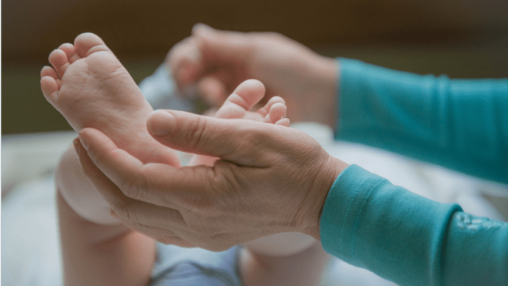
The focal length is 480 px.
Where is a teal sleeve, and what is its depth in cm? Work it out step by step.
Location: (427, 116)
Endpoints: (339, 94), (506, 138)
Span in pixels = √((506 − 339)² + (138 − 94)²) = 173 px
Real span ≈ 13.0 cm
Depth = focal length × real span ÷ span in pixels = 480 × 13.0 ÷ 173 = 36.1 cm
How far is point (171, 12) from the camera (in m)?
0.405
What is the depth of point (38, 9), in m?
0.348
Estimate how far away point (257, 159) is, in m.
0.200
